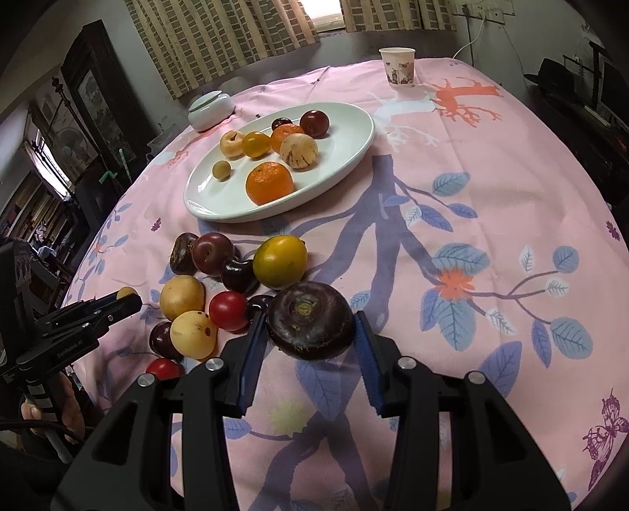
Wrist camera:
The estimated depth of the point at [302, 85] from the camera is 20.3 in.
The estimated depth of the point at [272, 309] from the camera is 4.4 in.
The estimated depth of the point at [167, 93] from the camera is 43.3 in.
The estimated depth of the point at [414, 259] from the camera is 6.4 in.
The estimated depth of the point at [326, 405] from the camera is 4.9 in.
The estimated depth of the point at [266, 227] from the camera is 9.1 in.
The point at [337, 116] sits 11.9 in from the camera.
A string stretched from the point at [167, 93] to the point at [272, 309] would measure 68.4 in.
